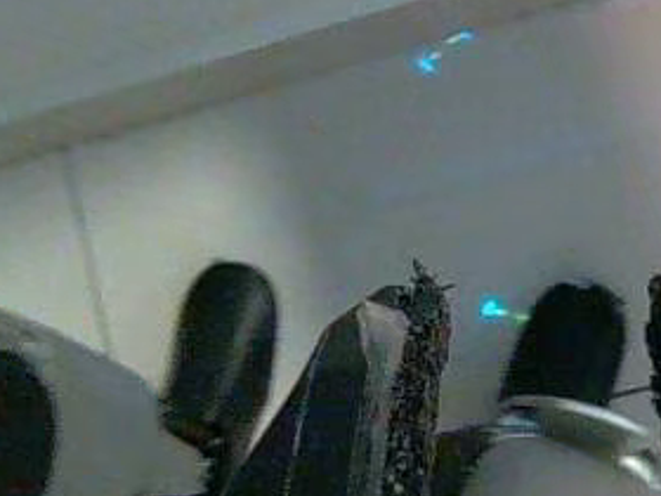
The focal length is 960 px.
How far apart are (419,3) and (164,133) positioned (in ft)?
0.729

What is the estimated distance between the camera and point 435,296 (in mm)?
103

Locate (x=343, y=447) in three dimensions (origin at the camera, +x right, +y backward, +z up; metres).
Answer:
(0.001, -0.081, -0.016)

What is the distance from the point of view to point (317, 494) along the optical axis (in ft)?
0.253

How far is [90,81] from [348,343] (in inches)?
19.80

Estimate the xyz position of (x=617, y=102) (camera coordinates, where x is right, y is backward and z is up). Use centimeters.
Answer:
(19.1, -61.4, 9.7)

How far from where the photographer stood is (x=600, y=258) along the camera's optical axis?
612mm

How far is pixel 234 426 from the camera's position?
2.154 feet

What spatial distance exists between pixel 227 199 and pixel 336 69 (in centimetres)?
11.7

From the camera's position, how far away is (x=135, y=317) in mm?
686

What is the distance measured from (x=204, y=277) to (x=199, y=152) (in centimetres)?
8.7

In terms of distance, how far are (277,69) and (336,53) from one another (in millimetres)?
39

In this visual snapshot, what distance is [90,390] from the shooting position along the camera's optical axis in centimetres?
40.1

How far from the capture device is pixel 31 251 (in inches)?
27.80

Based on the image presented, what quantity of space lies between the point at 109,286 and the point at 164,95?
0.491 feet

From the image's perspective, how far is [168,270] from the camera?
26.82 inches

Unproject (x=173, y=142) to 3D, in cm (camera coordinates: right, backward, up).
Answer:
(-10.7, -68.5, 7.5)

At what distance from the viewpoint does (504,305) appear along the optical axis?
2.049 feet
